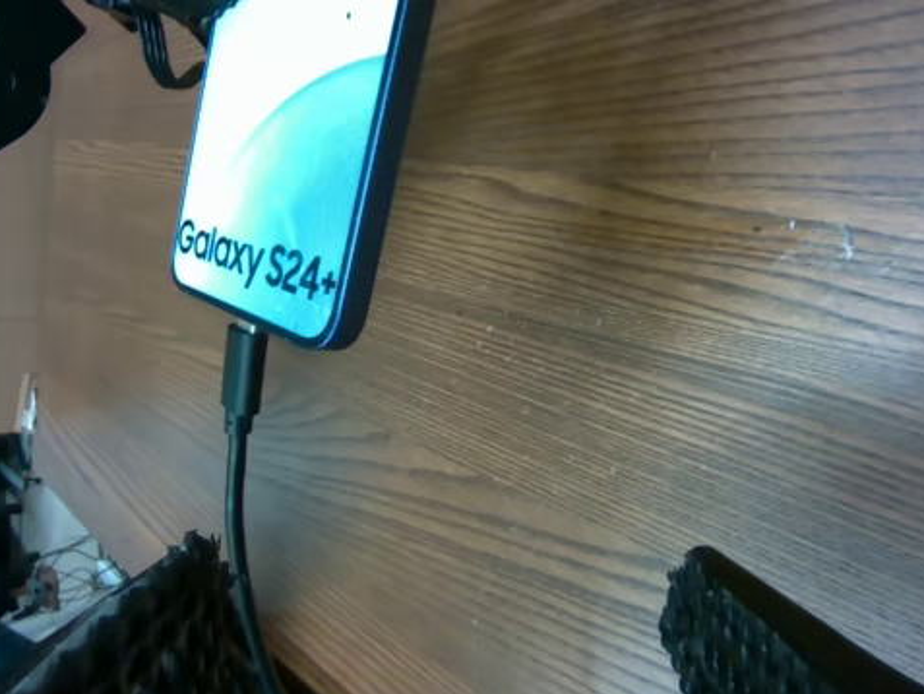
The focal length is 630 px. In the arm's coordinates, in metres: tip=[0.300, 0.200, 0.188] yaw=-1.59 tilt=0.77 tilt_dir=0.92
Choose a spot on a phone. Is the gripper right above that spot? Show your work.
Phone: pixel (312, 59)
Spot straight below the gripper: (768, 433)
Error right in the picture ~ -0.047 m
Error up in the picture ~ 0.093 m
Picture right, in the arm's axes = (cos(yaw), sin(yaw)) = (cos(-1.59), sin(-1.59)) = (-0.019, -1.000)
Picture up, in the arm's axes = (-sin(yaw), cos(yaw)) = (1.000, -0.019)
Move = error right * picture right + error up * picture up = -0.047 * (-0.019, -1.000) + 0.093 * (1.000, -0.019) = (0.094, 0.045) m
New position = tip + move = (0.300, 0.200) + (0.094, 0.045) = (0.394, 0.245) m
Length of the move = sqrt(0.094**2 + 0.045**2) = 0.104 m
Lined up (within 0.02 m)? 0.104 >= 0.02, so no
